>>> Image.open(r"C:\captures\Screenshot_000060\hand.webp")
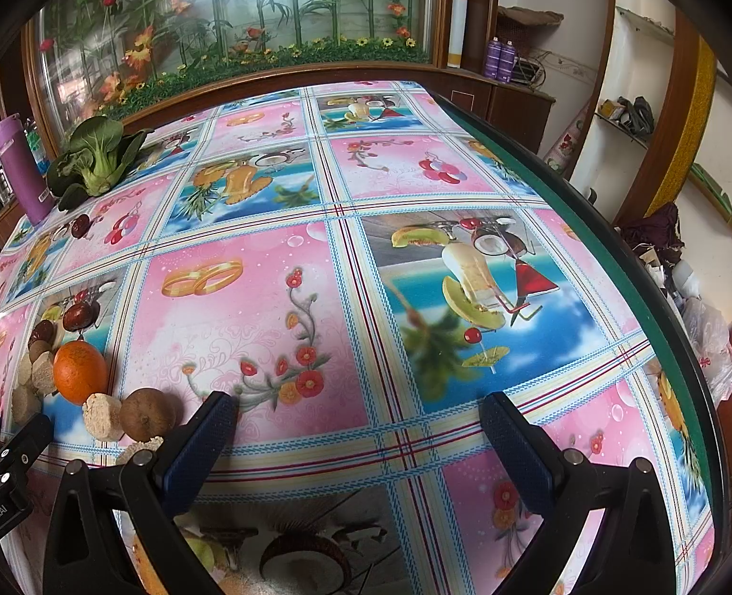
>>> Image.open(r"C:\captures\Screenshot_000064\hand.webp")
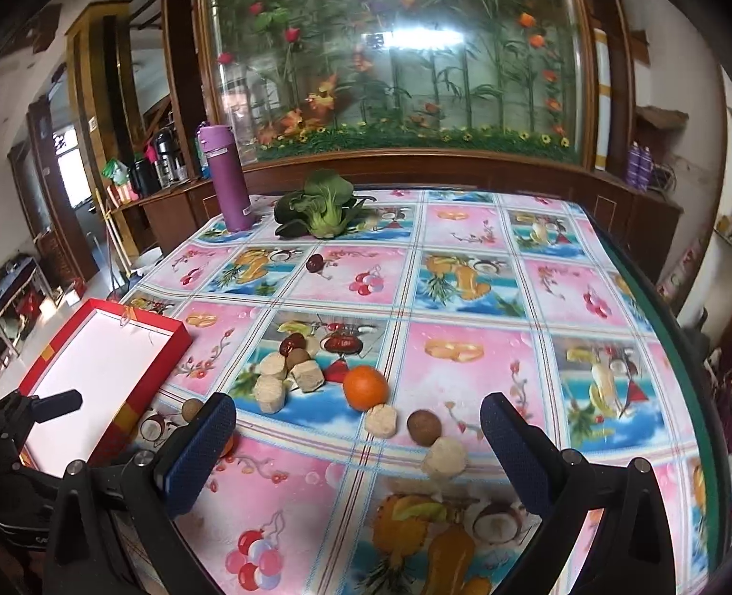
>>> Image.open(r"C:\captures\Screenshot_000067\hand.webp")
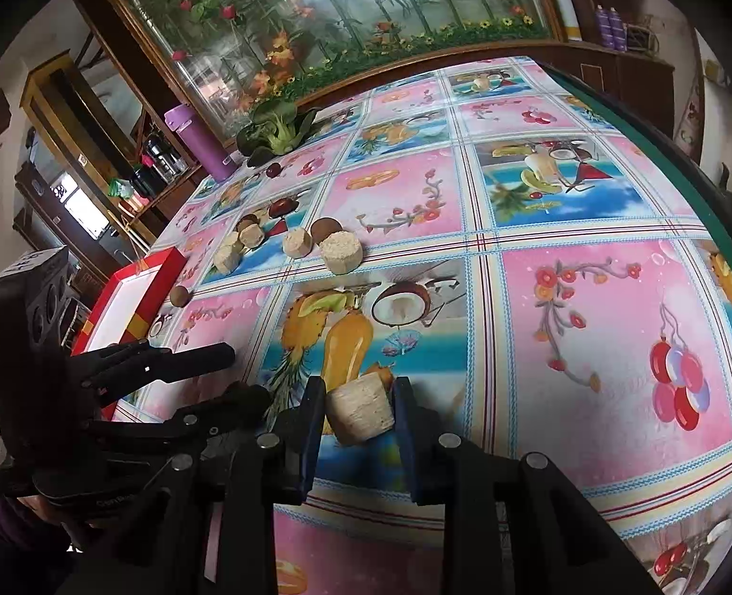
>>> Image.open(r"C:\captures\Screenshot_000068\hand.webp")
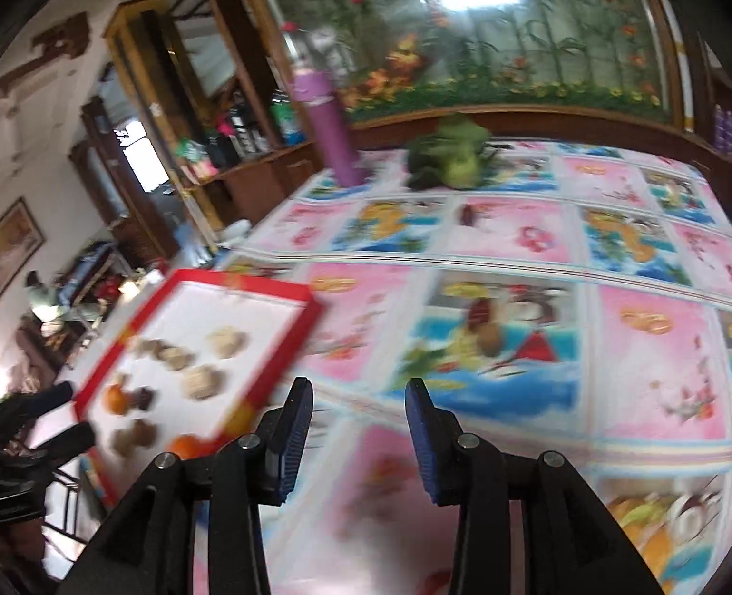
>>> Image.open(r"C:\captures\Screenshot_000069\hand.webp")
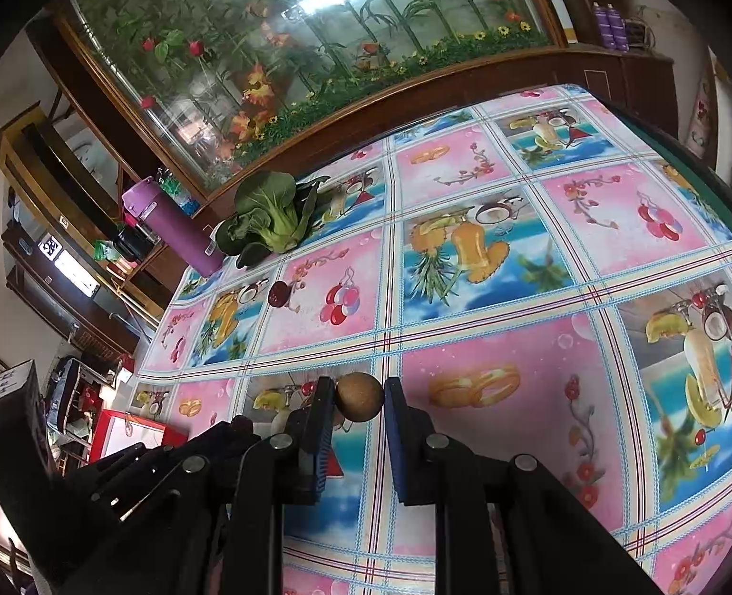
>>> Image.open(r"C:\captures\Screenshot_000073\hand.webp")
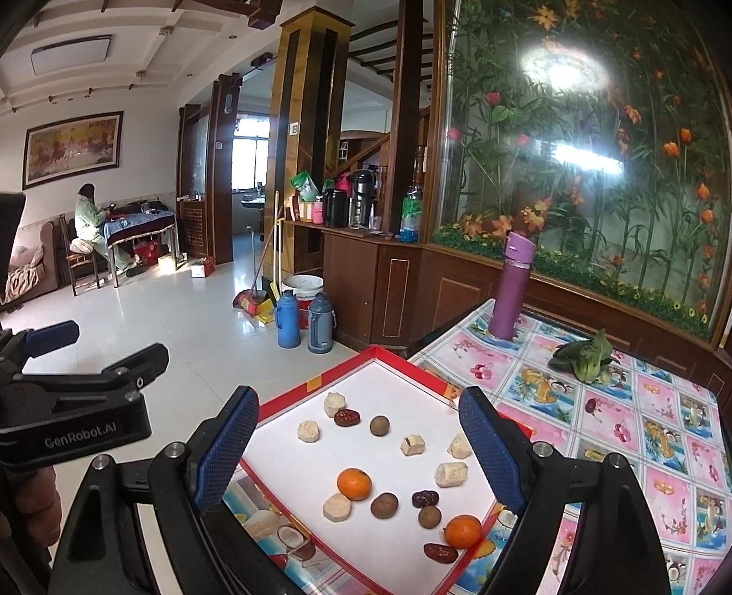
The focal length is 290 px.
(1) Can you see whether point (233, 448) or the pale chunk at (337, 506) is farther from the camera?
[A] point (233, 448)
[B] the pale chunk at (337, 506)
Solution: B
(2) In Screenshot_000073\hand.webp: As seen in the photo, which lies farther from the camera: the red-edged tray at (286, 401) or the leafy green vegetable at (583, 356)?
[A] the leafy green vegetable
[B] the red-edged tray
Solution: A
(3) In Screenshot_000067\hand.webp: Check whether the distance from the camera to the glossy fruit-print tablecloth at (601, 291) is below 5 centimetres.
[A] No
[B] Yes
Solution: A
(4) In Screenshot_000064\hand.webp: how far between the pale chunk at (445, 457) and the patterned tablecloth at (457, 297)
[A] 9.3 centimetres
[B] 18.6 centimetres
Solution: B
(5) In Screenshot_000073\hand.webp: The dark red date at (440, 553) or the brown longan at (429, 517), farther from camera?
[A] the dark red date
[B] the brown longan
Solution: B
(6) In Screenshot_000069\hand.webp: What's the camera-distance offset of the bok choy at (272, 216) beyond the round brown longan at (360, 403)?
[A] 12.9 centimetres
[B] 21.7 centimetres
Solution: B
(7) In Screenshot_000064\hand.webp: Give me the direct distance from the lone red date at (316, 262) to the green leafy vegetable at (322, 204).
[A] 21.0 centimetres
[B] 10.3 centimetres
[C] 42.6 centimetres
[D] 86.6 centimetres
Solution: B
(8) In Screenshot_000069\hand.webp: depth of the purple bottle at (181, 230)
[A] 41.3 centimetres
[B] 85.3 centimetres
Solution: A
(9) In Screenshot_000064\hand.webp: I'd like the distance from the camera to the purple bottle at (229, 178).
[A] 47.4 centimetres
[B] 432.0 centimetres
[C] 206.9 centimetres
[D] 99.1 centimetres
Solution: A
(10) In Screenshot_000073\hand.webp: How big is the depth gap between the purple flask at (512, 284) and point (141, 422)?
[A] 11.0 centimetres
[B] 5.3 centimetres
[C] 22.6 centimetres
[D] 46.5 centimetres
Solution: D
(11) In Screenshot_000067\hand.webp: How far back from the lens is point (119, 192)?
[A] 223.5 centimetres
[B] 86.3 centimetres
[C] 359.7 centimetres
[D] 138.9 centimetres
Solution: D
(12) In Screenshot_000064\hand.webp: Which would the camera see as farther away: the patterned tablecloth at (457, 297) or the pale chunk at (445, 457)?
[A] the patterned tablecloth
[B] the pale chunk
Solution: A
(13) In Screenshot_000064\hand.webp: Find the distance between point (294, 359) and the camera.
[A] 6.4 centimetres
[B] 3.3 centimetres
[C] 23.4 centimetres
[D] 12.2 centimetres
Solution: C
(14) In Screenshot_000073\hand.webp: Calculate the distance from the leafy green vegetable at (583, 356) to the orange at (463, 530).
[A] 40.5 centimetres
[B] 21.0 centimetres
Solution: A
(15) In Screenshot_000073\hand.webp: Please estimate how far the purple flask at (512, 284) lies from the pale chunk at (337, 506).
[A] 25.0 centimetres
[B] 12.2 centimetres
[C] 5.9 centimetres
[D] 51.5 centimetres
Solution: D
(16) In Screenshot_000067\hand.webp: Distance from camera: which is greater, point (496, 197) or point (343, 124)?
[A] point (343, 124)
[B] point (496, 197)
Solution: A
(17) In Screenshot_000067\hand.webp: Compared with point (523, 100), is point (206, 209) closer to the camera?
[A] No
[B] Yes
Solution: A
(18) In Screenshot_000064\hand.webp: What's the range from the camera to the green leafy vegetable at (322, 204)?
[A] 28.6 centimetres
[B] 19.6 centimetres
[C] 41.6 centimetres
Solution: C
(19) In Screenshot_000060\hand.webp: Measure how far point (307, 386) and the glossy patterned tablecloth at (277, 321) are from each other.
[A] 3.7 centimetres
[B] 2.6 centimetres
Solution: A
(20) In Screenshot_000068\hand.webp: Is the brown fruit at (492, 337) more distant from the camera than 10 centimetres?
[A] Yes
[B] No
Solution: A
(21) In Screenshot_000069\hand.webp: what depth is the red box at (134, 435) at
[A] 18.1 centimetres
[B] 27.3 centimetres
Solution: B
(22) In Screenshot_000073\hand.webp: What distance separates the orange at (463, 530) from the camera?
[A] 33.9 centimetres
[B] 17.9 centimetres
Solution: B
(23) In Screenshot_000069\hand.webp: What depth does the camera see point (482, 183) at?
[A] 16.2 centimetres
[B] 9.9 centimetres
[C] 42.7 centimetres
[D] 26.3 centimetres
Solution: D
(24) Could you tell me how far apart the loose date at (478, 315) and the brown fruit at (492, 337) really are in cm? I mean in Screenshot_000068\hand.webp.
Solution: 2.2 centimetres.
